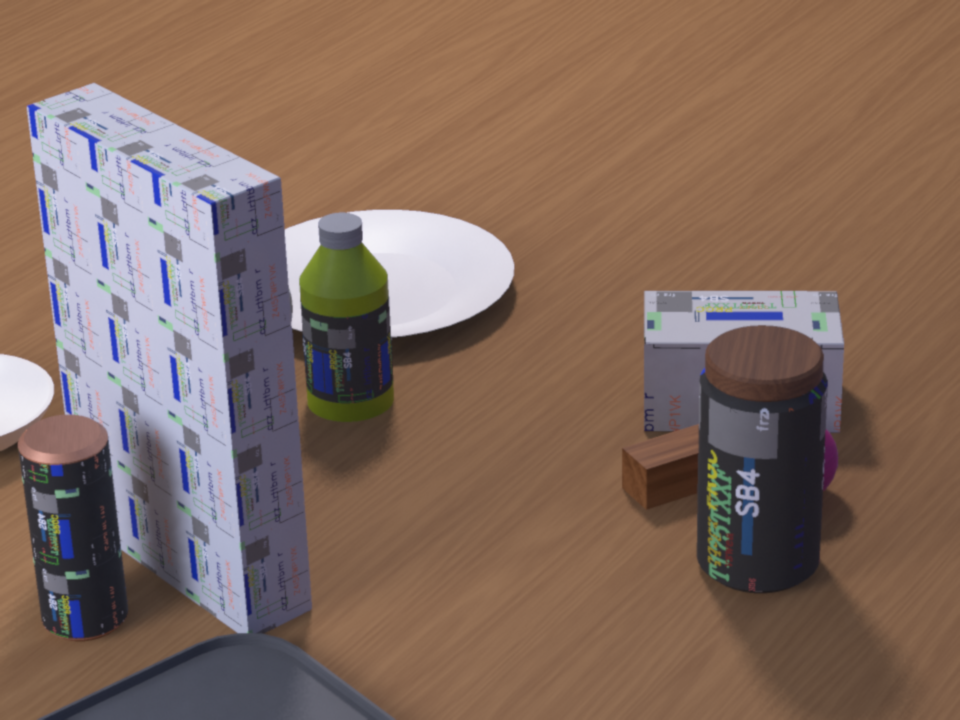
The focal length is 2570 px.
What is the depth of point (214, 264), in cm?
143.2
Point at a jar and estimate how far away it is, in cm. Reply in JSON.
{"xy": [761, 458], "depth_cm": 153.2}
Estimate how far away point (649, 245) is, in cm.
200.1
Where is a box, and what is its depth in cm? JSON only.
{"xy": [179, 347], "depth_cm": 149.6}
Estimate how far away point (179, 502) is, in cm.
156.4
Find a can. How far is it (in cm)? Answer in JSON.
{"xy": [73, 527], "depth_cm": 151.8}
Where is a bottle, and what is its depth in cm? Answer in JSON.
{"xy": [346, 325], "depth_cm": 174.3}
